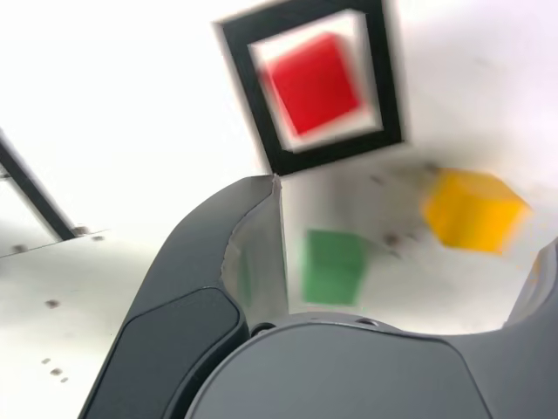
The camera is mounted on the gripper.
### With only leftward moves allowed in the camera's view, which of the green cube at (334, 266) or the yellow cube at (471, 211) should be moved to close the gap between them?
the yellow cube

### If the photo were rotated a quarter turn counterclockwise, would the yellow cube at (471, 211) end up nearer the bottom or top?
top

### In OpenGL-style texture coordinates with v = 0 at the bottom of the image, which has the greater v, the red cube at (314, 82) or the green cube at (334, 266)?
the red cube

